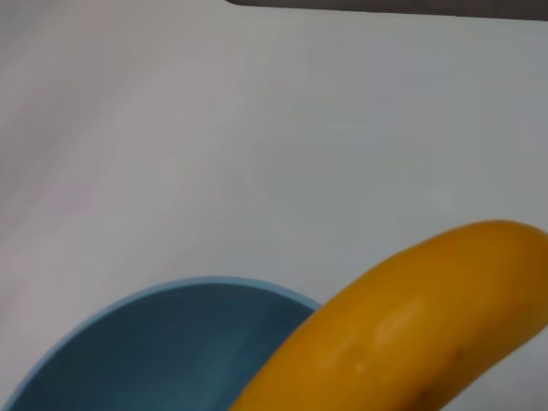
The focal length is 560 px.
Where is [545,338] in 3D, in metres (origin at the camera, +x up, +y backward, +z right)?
(-0.064, -0.270, 0.131)

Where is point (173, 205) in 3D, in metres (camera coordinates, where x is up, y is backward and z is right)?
(0.000, -0.364, -0.065)

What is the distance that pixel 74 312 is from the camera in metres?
0.332

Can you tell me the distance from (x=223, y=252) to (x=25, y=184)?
0.548 feet

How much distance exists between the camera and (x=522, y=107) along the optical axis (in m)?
0.352

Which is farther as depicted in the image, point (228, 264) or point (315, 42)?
point (315, 42)

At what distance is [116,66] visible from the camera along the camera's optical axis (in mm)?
464

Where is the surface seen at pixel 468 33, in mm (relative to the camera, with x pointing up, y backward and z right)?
(123, -398, 139)

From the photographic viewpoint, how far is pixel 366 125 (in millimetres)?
370

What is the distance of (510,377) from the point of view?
26.3cm

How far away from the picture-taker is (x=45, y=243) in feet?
1.205

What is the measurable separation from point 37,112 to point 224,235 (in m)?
0.211

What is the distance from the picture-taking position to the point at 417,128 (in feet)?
1.180

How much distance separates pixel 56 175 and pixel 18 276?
3.21 inches

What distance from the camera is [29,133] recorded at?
43.6 cm

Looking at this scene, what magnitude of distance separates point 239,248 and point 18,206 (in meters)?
0.167

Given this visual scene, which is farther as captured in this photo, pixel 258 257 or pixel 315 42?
pixel 315 42

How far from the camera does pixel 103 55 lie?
47.7cm

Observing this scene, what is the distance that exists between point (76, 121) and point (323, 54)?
0.195 meters

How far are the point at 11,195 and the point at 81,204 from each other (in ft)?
0.190

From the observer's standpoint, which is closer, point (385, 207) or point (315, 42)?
point (385, 207)
